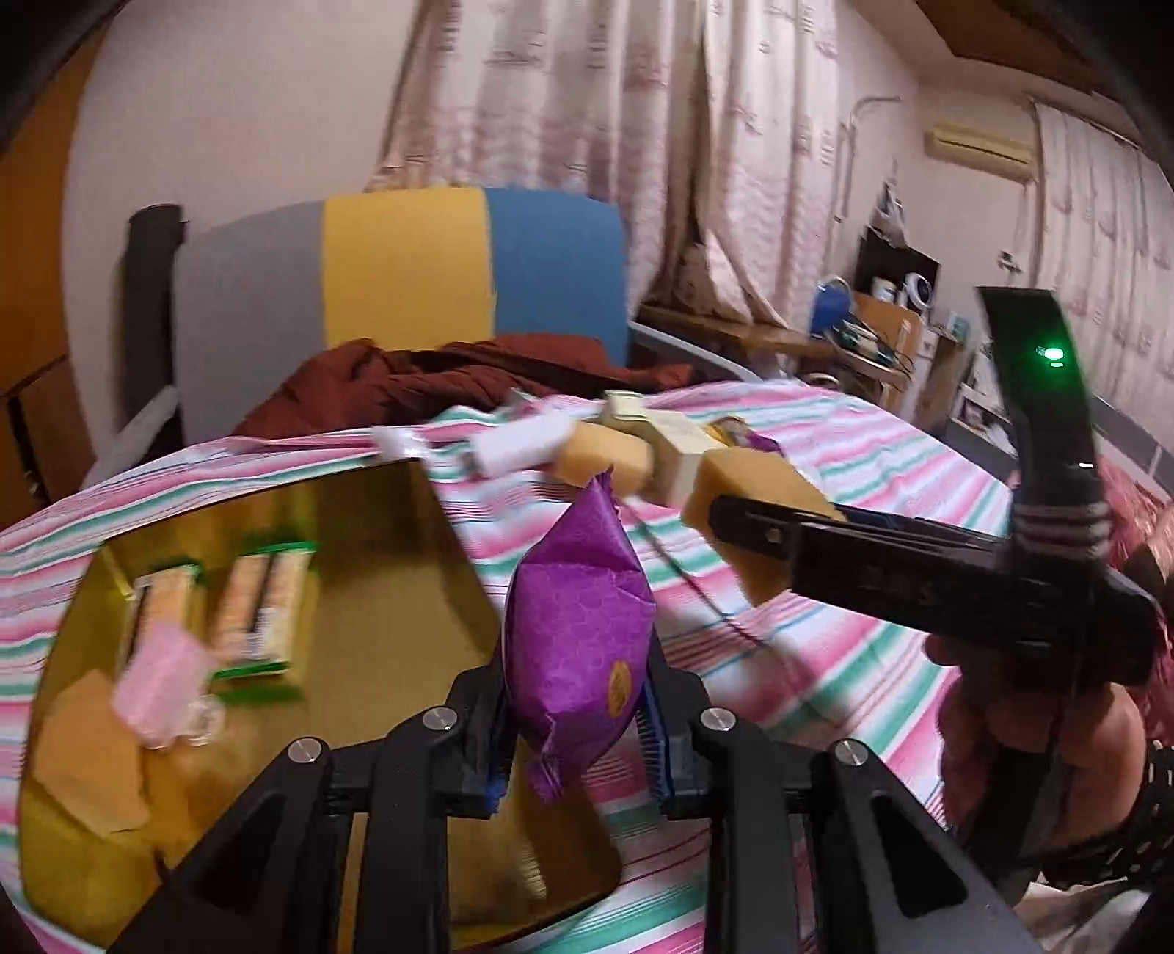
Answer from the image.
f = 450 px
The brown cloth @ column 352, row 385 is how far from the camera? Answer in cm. 53.8 centimeters
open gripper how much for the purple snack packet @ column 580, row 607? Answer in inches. 1.2 inches
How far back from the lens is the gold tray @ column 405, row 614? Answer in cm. 24.8 centimeters
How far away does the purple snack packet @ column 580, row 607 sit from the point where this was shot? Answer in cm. 8.3 centimeters
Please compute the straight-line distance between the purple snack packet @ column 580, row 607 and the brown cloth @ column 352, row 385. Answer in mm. 578 millimeters
